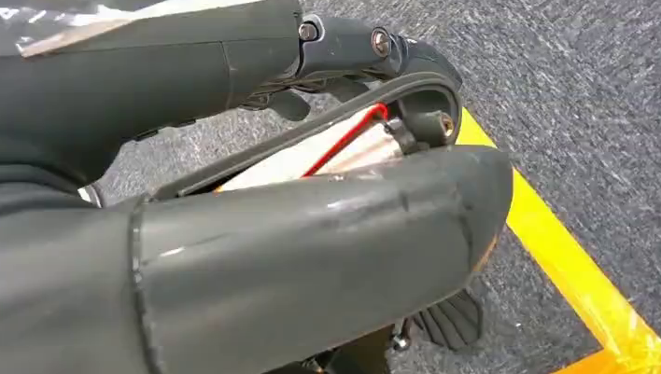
Operator: I need to know which of the spot at pixel <189, 161> and the spot at pixel <530, 201> is farther from the camera. Tell me briefly.
Robot: The spot at pixel <189, 161> is more distant.
